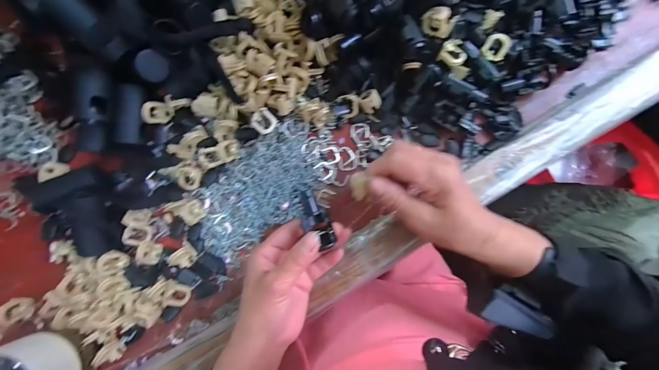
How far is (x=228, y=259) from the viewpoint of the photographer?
1.011ft

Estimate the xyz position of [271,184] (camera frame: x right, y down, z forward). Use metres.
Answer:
(-0.062, 0.000, 0.304)

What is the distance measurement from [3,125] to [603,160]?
145.7 cm

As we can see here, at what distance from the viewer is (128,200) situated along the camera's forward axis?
12.28 inches

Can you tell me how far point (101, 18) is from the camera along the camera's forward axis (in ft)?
0.80

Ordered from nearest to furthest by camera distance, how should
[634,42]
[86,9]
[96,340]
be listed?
[86,9] < [96,340] < [634,42]

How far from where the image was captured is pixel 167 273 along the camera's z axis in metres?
0.30

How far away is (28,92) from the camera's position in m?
0.32

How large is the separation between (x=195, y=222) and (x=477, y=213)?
0.872 ft

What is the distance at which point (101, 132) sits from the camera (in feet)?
0.97

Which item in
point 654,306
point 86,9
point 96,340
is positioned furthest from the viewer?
point 96,340

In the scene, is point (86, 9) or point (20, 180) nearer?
point (86, 9)

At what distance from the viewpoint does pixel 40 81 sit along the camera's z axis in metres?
0.32

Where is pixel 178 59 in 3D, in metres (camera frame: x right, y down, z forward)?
(-0.150, -0.125, 0.286)

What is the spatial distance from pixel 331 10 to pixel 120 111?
9.23 inches

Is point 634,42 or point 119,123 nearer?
point 119,123

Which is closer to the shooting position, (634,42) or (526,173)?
(526,173)

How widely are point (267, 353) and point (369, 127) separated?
24.0 cm

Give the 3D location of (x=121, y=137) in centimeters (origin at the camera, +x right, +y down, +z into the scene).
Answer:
(-22.0, -5.0, 30.4)

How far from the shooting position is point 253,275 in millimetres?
240

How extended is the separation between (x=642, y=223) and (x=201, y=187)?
47.4 centimetres

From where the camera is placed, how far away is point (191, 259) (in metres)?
0.31

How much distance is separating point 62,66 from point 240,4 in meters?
0.21
